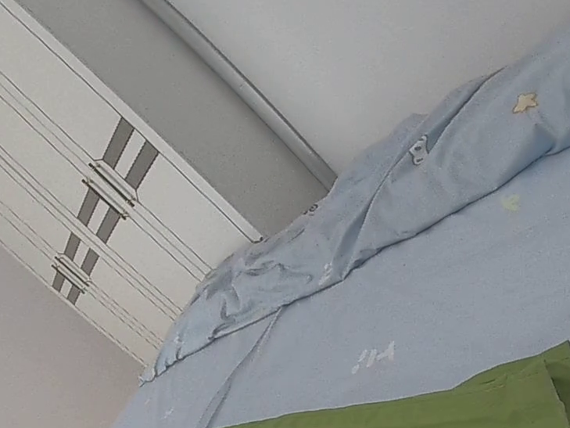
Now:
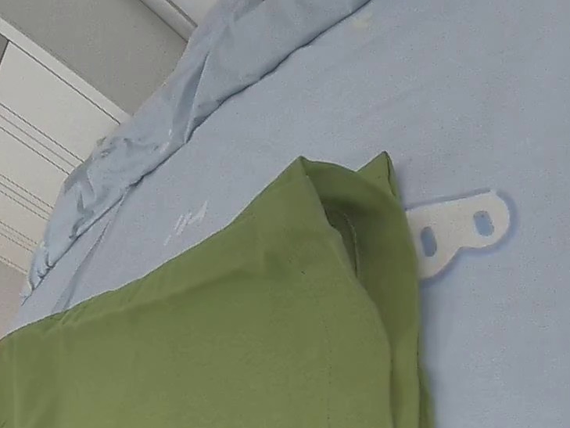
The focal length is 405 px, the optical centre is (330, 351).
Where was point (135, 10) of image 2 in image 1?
[268, 139]
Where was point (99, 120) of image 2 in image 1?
[232, 234]
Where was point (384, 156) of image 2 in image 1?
[567, 343]
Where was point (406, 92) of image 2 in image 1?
[568, 286]
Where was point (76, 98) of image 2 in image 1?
[214, 213]
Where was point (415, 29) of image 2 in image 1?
[564, 225]
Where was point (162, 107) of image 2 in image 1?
[320, 244]
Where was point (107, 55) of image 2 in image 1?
[244, 178]
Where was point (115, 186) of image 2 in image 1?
[264, 303]
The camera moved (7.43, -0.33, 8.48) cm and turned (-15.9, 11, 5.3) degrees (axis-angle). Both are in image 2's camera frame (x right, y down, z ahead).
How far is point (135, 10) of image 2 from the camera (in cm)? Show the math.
Match in image 1: (268, 139)
Lens distortion: too large to triangulate
Depth ≈ 109.0 cm
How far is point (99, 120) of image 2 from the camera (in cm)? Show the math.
Match in image 1: (232, 234)
Lens distortion: too large to triangulate
Depth ≈ 108.6 cm
